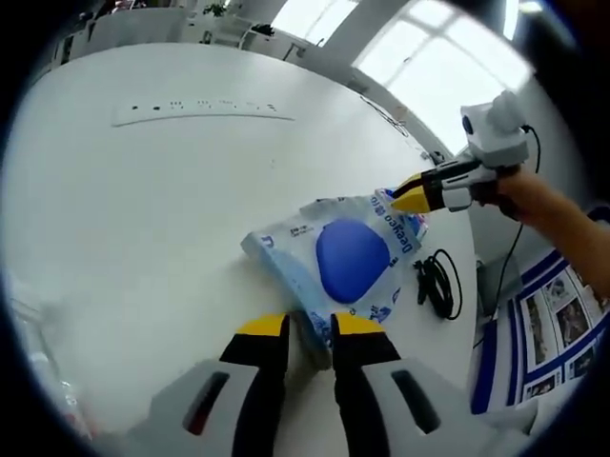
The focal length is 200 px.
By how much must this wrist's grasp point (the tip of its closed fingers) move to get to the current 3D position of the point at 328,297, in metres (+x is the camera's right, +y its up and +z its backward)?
(0.016, -0.005, -0.026)

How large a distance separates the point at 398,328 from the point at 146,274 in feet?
0.767

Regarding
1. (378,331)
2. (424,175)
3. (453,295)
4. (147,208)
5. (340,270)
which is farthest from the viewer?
(453,295)

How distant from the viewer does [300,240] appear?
163 millimetres

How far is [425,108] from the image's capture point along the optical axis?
5.591 feet

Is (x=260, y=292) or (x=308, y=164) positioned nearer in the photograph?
(x=260, y=292)

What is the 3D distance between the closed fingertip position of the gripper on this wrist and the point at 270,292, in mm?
30

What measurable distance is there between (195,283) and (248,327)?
52 millimetres

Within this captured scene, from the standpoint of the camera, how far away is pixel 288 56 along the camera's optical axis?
2.175 m

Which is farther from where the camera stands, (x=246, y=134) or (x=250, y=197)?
(x=246, y=134)

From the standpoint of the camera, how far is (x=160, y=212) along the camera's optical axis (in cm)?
12.1

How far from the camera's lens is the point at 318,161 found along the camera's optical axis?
0.277 metres

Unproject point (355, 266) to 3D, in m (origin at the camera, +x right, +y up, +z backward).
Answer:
(0.041, -0.037, -0.181)

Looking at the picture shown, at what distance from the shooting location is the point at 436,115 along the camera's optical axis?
1.659 metres

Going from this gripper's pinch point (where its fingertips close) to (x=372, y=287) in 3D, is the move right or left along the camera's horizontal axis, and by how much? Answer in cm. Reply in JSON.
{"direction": "right", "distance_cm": 6.3}

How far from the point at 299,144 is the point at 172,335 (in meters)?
0.277

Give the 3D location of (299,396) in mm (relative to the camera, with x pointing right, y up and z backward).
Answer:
(-8, -117, -101)

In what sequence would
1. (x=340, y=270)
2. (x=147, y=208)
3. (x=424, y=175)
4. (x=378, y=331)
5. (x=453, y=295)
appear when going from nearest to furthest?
(x=378, y=331), (x=147, y=208), (x=340, y=270), (x=424, y=175), (x=453, y=295)

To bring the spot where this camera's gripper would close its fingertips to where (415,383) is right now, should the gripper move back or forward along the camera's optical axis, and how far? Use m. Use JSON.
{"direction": "back", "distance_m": 0.079}

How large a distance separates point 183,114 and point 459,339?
1.799 ft

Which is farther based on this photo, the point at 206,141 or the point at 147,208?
the point at 206,141

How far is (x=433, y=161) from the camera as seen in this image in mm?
1243

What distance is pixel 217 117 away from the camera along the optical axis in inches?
8.53

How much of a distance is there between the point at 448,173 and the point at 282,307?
0.236m

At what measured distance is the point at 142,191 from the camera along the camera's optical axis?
0.118 m

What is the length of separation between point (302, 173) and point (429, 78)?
2.474 meters

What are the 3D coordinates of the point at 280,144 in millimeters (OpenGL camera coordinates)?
(-40, 111, -253)
